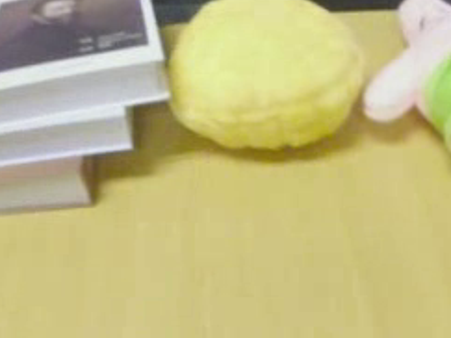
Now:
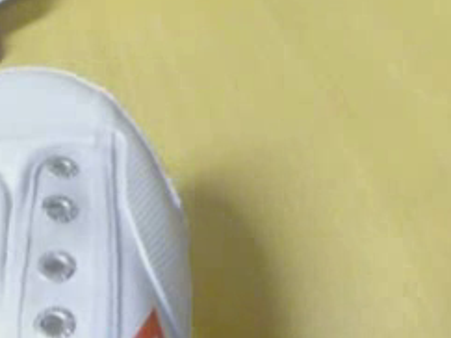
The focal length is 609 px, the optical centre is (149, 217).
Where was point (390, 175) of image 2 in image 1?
out of view
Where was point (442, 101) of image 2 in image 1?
out of view
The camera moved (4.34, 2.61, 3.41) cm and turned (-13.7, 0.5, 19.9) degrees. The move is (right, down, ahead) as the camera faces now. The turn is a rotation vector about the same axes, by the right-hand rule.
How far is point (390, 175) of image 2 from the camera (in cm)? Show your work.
Match in image 1: out of view, so can't triangulate
Depth by eye ≈ 29.7 cm
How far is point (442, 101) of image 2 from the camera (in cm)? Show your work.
Match in image 1: out of view, so can't triangulate
Depth by eye ≈ 30.2 cm
